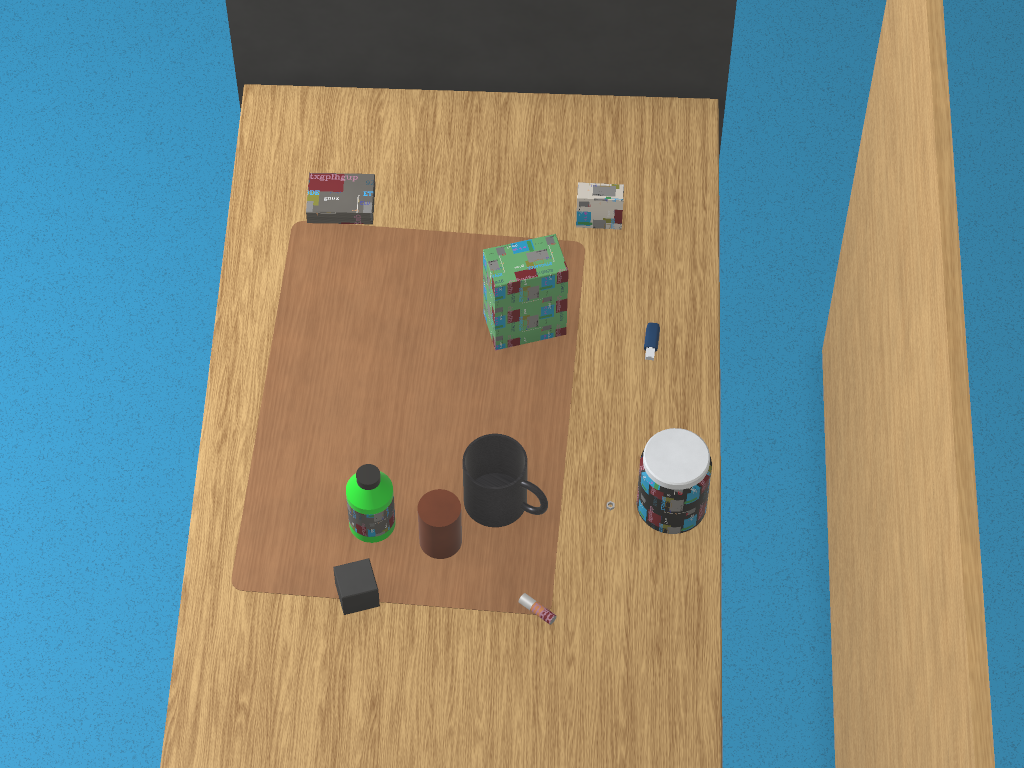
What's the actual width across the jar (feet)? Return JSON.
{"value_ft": 0.3}
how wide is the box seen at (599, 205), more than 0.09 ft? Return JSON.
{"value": true}
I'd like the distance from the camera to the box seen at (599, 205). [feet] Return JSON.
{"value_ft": 11.5}
